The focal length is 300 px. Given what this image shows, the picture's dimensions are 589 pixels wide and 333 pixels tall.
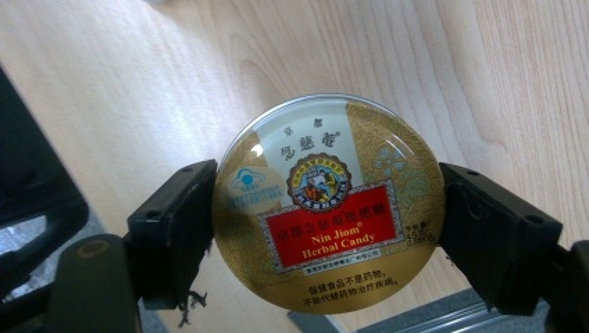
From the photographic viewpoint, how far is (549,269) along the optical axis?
6.7 cm

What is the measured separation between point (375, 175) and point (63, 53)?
0.605 feet

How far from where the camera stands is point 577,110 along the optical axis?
0.184 meters

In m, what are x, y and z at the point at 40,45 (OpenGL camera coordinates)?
(-0.139, 0.067, -0.165)

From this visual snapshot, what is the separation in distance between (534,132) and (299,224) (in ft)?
0.603

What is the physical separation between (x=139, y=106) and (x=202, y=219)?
0.394 ft

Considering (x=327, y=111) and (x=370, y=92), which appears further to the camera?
(x=370, y=92)

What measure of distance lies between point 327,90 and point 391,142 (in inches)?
4.09

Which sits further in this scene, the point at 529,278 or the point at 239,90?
the point at 239,90

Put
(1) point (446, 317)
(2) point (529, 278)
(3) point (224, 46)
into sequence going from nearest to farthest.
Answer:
(2) point (529, 278)
(3) point (224, 46)
(1) point (446, 317)

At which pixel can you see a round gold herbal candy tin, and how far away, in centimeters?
[327,236], 8.7 centimeters

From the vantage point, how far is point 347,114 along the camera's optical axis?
0.078m

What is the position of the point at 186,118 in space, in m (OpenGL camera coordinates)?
(-0.063, 0.028, -0.178)

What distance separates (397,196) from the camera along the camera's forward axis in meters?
0.085

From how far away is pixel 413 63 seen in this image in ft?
0.574

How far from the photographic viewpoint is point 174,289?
0.071 m

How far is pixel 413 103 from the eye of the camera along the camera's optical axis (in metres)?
0.181

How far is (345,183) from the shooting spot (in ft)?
0.272
